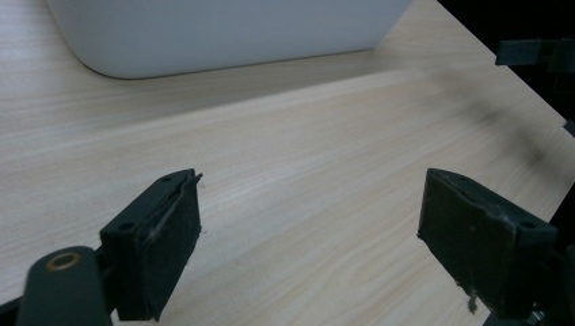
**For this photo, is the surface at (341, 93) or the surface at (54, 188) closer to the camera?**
the surface at (54, 188)

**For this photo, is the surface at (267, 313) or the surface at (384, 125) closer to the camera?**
the surface at (267, 313)

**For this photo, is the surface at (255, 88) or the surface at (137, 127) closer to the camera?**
the surface at (137, 127)

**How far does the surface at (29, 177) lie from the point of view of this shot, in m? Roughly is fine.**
0.13 meters

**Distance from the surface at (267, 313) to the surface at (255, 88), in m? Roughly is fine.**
0.15 meters

